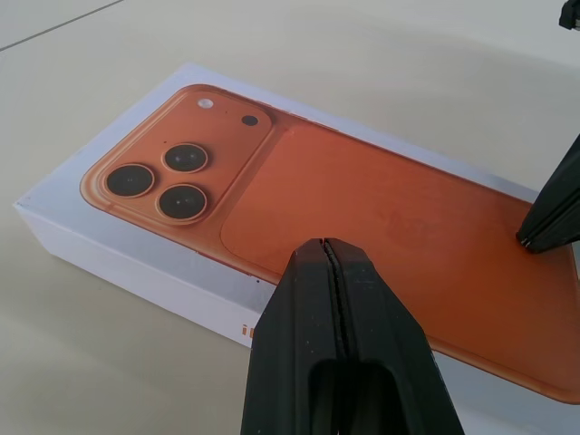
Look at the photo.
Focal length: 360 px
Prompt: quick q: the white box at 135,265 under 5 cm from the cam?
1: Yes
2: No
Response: 2

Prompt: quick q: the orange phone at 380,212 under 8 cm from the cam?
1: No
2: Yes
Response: 1

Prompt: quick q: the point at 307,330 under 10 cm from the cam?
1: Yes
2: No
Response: 1

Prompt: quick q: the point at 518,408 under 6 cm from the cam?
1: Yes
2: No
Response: 2

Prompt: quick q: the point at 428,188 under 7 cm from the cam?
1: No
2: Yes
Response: 1

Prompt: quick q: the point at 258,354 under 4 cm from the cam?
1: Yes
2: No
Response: 2

